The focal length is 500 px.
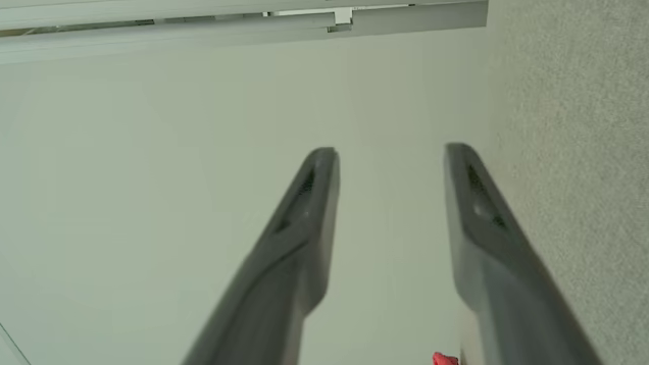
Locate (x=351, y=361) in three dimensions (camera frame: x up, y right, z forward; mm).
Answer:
(-426, 69, 1261)

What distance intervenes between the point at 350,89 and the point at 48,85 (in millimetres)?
454

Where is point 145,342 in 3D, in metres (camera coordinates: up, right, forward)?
(-0.345, -0.386, 1.184)

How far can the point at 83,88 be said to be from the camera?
78.2cm

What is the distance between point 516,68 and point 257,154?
60.0cm

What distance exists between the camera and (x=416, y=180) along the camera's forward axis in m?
0.91

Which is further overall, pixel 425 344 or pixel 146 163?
pixel 425 344

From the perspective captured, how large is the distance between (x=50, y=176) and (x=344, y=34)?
1.812 feet

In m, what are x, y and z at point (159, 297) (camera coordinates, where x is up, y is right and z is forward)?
(-0.229, -0.330, 1.087)

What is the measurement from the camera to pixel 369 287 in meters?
1.09

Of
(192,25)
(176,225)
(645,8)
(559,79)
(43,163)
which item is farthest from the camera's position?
(176,225)

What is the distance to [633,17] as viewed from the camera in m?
0.18

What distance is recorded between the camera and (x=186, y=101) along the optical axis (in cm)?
79.7

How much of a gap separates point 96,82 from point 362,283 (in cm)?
63.9

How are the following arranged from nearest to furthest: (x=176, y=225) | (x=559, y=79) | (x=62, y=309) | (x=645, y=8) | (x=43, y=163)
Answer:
1. (x=645, y=8)
2. (x=559, y=79)
3. (x=43, y=163)
4. (x=176, y=225)
5. (x=62, y=309)

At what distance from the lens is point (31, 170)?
878mm

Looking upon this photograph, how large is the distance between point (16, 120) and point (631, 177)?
86.8cm

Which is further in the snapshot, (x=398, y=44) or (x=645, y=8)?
(x=398, y=44)

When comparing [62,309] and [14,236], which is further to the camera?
[62,309]

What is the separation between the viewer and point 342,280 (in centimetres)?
107.1

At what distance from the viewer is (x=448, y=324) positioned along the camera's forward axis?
1.18m

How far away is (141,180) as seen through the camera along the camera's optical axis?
89.7cm

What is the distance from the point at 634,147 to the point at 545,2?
0.362 feet
